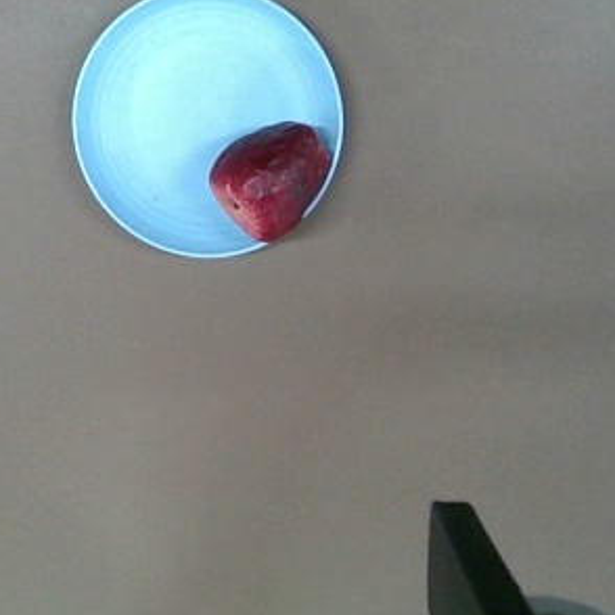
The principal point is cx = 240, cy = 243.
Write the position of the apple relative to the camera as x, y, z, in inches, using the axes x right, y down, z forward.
(0.8, -1.8, 22.0)
